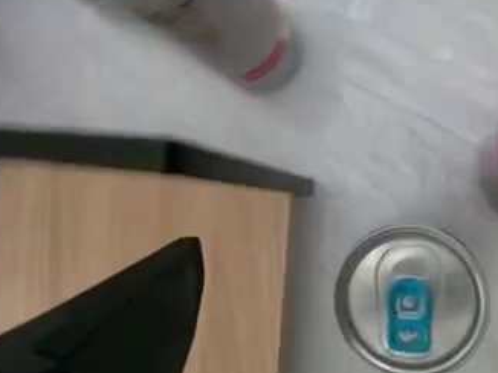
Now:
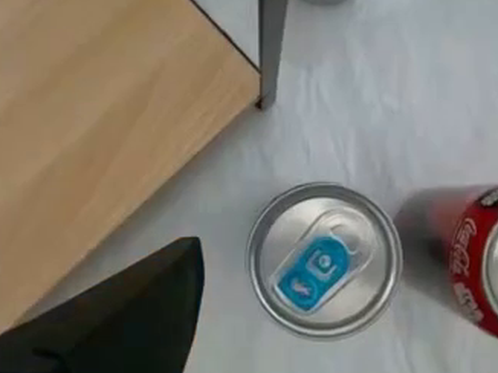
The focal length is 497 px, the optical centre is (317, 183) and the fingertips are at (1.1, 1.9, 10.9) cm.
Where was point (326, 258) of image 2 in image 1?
[408, 298]
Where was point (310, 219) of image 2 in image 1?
[372, 276]
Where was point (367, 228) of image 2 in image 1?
[421, 247]
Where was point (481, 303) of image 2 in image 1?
out of view
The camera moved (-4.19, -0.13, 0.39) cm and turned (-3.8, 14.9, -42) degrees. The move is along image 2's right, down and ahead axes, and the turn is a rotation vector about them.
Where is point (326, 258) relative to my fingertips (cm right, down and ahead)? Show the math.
Same point in image 1: (408, 298)
Lens distortion: small
With the camera's turn undone = (408, 298) rotated by (3.8, -14.9, 42) degrees = (201, 253)
Disparity in x = 201 - 326 = -125 px
Pixels from centre = 201 - 317 = -116 px
Depth = (focal length · move right - pixels from centre · move ahead) / disparity = (497 · (-4.19) - (-116) · 0.39) / (-125) = (-2082.43 - (-45.24)) / (-125) = -2037.19 / (-125) = 16.3 cm
Right of the camera = (x - centre x) · depth / focal length = (326 - 317) · 16.3 / 497 = 0.3 cm
Down from the camera = (y - centre y) · depth / focal length = (258 - 183) · 16.3 / 497 = 2.5 cm
From the fingertips = (right, down, depth) - fingertips = (0.3, 2.5, 16.3) - (1.1, 1.9, 10.9) = (-0.8, 0.6, 5.4) cm
Between the fingers? no
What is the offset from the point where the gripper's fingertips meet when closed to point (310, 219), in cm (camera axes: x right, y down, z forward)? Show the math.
Same point in image 1: (372, 276)
Lens distortion: small
With the camera's turn undone = (372, 276) rotated by (3.8, -14.9, 42) degrees = (187, 214)
Disparity in x = 187 - 310 = -123 px
Pixels from centre = 187 - 317 = -130 px
Depth = (focal length · move right - pixels from centre · move ahead) / disparity = (497 · (-4.19) - (-130) · 0.39) / (-123) = (-2082.43 - (-50.7)) / (-123) = -2031.73 / (-123) = 16.5 cm
Right of the camera = (x - centre x) · depth / focal length = (310 - 317) · 16.5 / 497 = -0.2 cm
Down from the camera = (y - centre y) · depth / focal length = (219 - 183) · 16.5 / 497 = 1.2 cm
From the fingertips = (right, down, depth) - fingertips = (-0.2, 1.2, 16.5) - (1.1, 1.9, 10.9) = (-1.3, -0.7, 5.6) cm
Between the fingers? no
